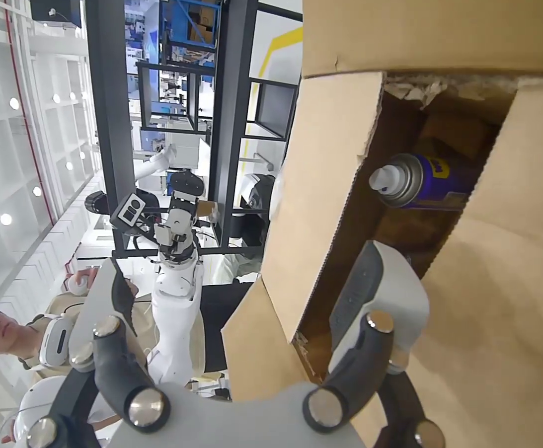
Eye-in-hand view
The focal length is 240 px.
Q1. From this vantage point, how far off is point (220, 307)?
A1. About 95.8 centimeters.

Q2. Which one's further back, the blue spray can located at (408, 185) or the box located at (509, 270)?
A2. The blue spray can is further away.

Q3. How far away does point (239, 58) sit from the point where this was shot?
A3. Depth: 61.5 centimeters.

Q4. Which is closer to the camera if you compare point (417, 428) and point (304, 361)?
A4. point (417, 428)

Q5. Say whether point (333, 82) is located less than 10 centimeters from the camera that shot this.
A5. No

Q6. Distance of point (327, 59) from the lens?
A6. That's 17.6 centimeters.

